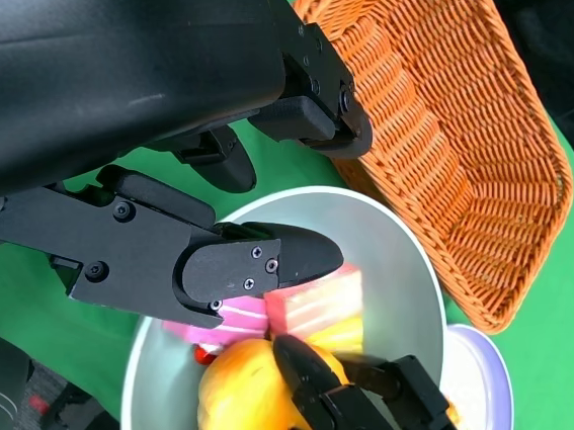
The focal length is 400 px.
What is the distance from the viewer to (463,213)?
0.388m

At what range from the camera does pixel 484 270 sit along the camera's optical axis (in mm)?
338

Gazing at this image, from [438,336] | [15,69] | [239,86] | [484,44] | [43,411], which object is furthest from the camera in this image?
[43,411]

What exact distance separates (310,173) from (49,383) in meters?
0.733

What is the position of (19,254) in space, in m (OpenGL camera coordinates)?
(-0.152, -0.022, -0.227)

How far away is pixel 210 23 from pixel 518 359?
52.1 cm

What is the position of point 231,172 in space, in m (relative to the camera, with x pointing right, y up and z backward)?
(-0.024, 0.018, -0.170)

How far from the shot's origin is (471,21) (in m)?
0.319

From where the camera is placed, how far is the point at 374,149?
0.239 meters

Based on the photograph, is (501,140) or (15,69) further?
(501,140)

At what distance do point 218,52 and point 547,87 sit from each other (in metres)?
0.941

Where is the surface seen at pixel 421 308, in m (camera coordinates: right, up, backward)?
(0.087, -0.060, -0.256)

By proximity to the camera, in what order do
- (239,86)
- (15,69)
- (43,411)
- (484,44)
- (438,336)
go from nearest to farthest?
(15,69), (239,86), (438,336), (484,44), (43,411)

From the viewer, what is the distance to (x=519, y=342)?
0.461 m

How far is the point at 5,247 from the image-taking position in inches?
8.80

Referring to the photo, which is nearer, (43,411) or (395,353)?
(395,353)

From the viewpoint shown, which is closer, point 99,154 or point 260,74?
point 99,154

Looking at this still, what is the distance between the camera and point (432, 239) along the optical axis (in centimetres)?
26.3

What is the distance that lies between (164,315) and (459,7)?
334 mm

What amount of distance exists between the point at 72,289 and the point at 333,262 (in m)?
0.094

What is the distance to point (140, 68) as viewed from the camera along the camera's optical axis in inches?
2.74

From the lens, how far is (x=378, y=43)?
0.344 metres

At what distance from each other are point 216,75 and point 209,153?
0.076 metres
